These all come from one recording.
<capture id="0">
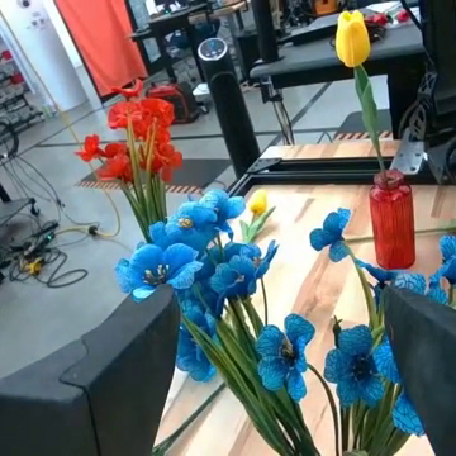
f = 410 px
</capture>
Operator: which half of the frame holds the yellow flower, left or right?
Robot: Right.
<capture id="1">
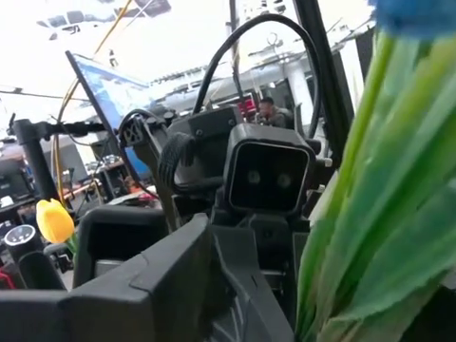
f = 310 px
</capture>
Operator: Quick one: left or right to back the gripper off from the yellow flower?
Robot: Right.
